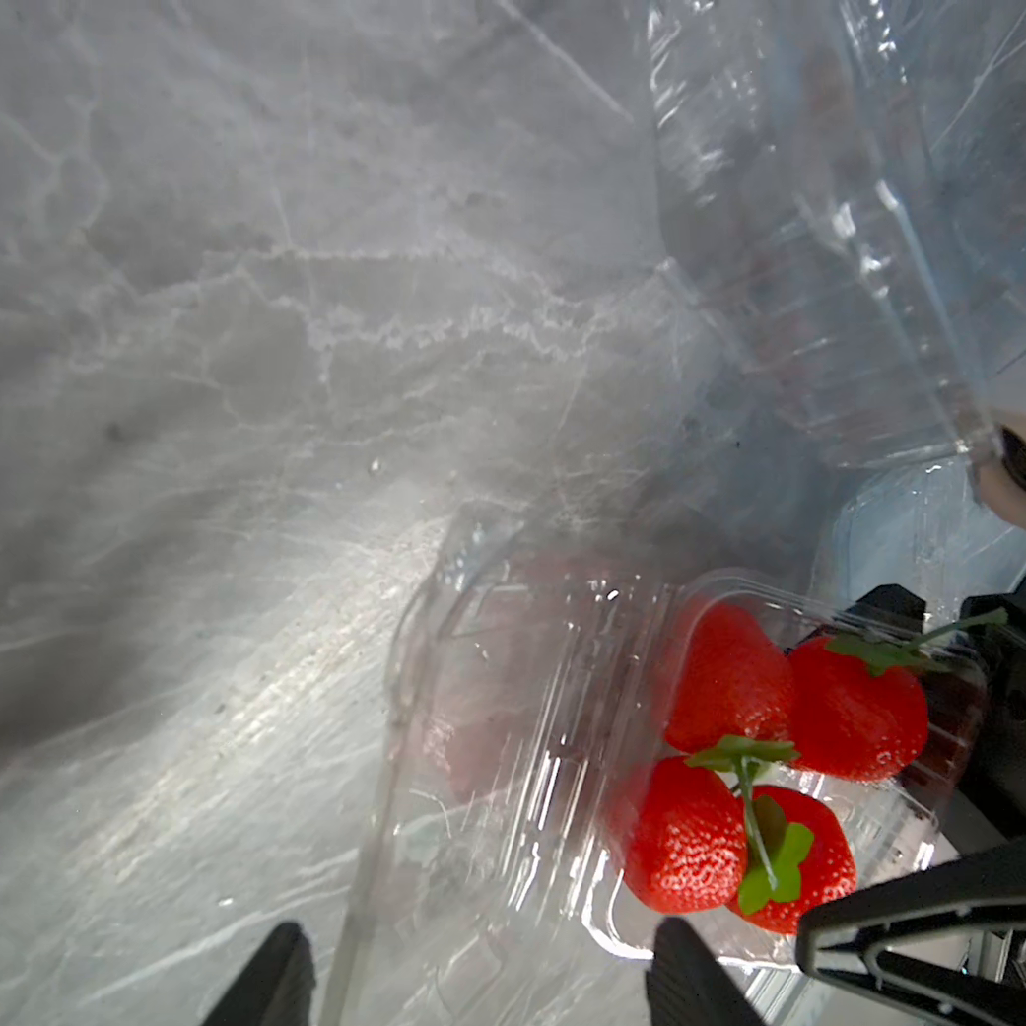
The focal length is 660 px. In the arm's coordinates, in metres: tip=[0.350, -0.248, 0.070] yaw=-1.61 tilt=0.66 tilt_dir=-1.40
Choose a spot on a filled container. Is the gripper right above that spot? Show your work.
Filled container: pixel (600, 917)
Where the gripper would land: (332, 773)
Gap right in the picture ~ 0.088 m
Gap up in the picture ~ -0.091 m
Picture right, in the arm's axes = (cos(yaw), sin(yaw)) = (cos(-1.61), sin(-1.61)) = (-0.039, -0.999)
Picture up, in the arm's axes = (-sin(yaw), cos(yaw)) = (0.999, -0.039)
Move = gap right * picture right + gap up * picture up = 0.088 * (-0.039, -0.999) + (-0.091) * (0.999, -0.039) = (-0.094, -0.084) m
Goal = tip + move = (0.350, -0.248) + (-0.094, -0.084) = (0.256, -0.332) m
Distance to move = sqrt((-0.094)**2 + (-0.084)**2) = 0.126 m
Lined up (within 0.02 m)? 0.126 >= 0.02, so no
